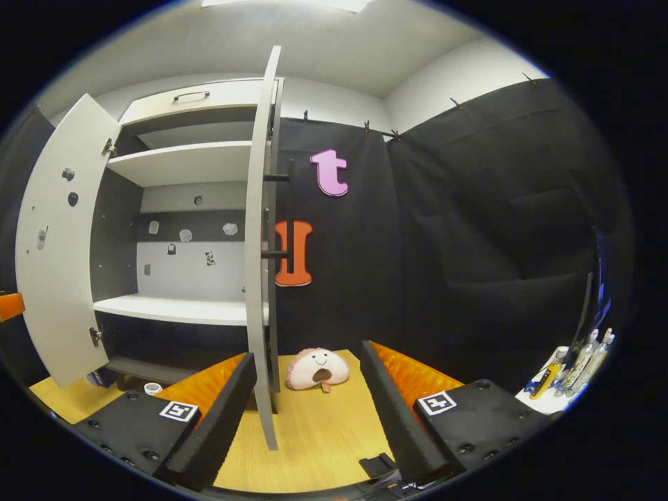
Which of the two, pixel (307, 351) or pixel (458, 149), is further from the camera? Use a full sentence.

In terms of distance to the camera, between pixel (307, 351) and pixel (458, 149) the larger belongs to pixel (458, 149).

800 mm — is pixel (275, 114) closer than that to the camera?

yes

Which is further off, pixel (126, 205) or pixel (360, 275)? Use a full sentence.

Given pixel (126, 205) and pixel (360, 275), the farther one from the lens is pixel (360, 275).

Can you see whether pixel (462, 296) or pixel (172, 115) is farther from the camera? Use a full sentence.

Comparing pixel (462, 296) with pixel (172, 115), the object at greater depth is pixel (462, 296).

